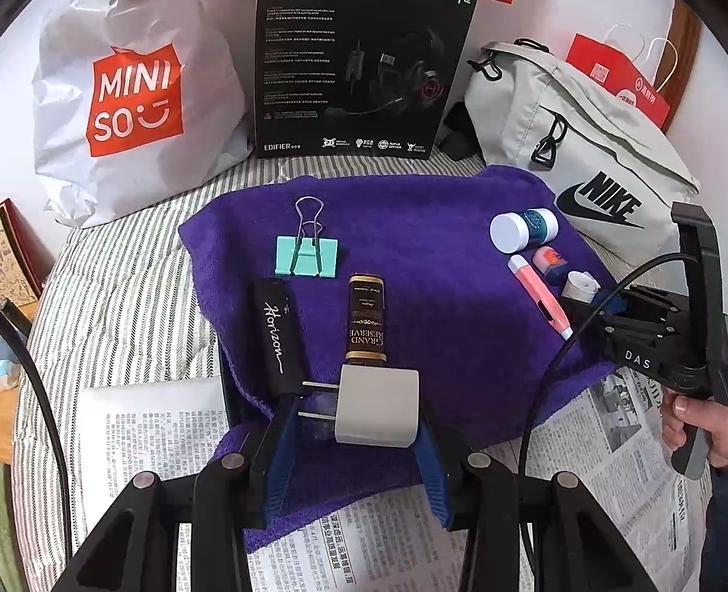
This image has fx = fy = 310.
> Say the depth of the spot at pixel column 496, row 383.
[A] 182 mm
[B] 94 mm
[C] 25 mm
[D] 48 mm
A
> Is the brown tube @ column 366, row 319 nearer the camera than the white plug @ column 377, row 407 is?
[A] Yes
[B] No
B
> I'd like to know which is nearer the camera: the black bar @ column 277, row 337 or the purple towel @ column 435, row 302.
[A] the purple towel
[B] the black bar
B
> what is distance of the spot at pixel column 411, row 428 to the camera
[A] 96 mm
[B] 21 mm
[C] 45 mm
A
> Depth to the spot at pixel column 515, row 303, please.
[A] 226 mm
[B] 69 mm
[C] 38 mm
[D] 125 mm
A
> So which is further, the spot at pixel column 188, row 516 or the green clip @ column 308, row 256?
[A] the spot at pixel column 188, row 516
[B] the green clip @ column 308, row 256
B
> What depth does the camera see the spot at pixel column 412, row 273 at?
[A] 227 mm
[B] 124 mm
A
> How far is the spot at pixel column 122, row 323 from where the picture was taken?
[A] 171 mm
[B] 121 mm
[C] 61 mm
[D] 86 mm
A
